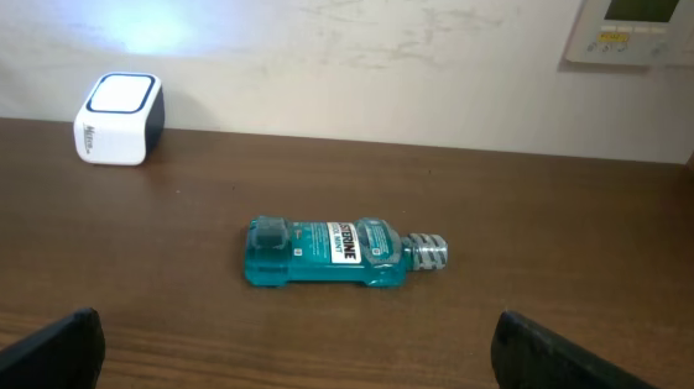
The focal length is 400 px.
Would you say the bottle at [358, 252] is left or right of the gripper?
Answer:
Hmm, right.
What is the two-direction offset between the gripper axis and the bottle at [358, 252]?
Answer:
It's 5.0 cm right and 11.9 cm down.
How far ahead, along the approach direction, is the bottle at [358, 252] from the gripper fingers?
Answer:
Estimated 20.8 cm.
